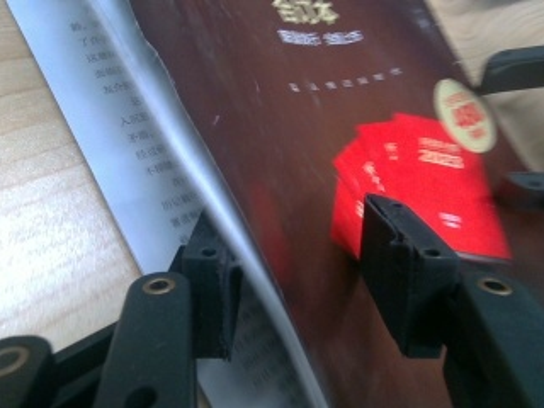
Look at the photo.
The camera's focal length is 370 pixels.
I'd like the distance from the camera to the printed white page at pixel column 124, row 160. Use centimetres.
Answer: 11.6
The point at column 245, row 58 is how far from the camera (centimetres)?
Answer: 12.0
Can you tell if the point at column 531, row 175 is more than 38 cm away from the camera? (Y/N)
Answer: N
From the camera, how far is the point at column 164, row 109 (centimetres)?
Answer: 9.5
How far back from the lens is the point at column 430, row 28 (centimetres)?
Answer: 21.0
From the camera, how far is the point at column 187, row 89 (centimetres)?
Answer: 9.9
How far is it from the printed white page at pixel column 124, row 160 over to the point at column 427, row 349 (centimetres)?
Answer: 9.8
